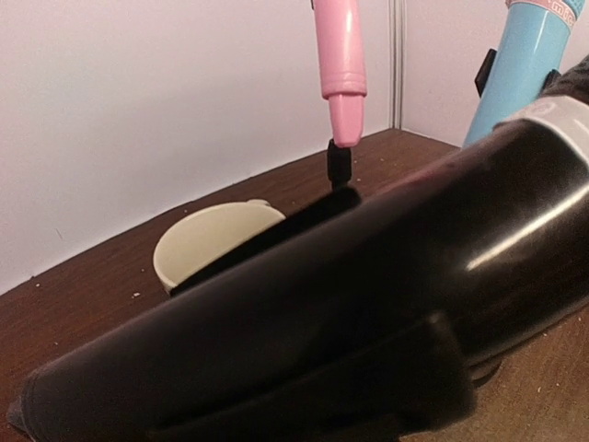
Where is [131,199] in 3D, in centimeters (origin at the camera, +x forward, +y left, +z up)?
(48.9, 30.2, 5.5)

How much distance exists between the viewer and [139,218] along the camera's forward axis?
51.1cm

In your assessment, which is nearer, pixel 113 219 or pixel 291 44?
pixel 113 219

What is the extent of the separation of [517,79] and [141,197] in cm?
55.2

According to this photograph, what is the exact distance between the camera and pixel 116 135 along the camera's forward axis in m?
0.432

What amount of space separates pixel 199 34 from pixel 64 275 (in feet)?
1.506

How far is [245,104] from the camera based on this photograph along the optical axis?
1.844 ft

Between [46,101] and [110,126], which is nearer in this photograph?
[46,101]

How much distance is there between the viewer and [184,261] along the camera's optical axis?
21.2 cm

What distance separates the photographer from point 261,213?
0.221 metres

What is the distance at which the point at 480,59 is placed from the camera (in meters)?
0.590

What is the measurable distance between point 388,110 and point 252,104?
0.453m

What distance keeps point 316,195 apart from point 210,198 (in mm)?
191

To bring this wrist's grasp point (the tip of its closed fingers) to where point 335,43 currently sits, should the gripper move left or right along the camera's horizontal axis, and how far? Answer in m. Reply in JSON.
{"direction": "right", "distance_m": 0.021}

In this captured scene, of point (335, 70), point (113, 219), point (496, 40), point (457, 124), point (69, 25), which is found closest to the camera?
point (335, 70)

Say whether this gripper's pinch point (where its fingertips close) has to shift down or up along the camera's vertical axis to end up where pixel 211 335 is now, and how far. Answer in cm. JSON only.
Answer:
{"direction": "up", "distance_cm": 3.6}

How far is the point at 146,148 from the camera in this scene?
1.558 ft

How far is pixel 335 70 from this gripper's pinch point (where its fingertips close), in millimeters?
182

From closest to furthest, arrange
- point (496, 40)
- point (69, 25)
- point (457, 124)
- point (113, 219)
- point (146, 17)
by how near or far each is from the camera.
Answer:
point (69, 25) < point (146, 17) < point (113, 219) < point (496, 40) < point (457, 124)

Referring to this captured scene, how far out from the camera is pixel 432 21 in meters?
0.634

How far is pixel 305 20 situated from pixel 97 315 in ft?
2.152

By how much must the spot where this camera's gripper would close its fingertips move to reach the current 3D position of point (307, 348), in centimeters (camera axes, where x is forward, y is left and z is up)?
(-5.0, 0.0, 3.6)

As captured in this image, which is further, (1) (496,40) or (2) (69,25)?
(1) (496,40)

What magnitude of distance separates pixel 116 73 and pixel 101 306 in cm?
35.4

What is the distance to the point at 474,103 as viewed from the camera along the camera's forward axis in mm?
659

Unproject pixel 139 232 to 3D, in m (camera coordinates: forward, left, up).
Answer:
(0.469, 0.272, -0.004)

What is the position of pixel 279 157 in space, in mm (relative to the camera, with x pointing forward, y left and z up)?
(664, 50, 158)
